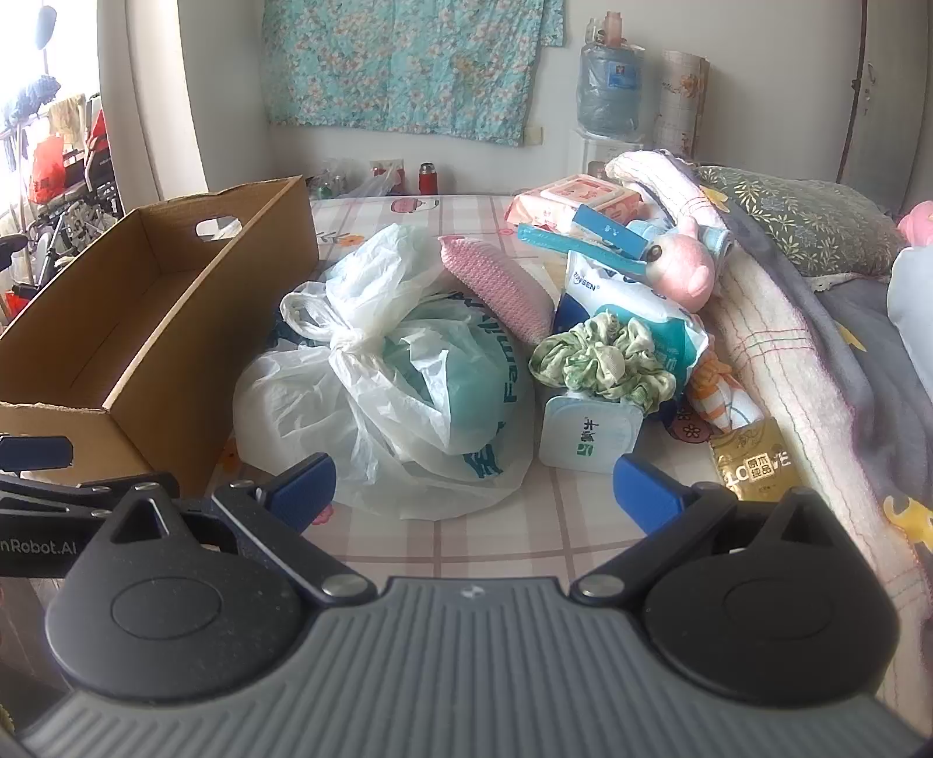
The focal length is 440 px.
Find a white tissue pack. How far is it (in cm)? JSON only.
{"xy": [589, 437], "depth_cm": 28.9}
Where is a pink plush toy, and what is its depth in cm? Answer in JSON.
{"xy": [683, 268], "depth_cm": 35.5}
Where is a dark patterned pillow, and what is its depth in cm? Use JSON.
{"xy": [805, 221], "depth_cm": 45.1}
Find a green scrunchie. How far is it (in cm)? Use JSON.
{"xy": [601, 361], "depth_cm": 27.3}
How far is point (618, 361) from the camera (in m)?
0.272
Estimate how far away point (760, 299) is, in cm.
36.5
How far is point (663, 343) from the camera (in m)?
0.302
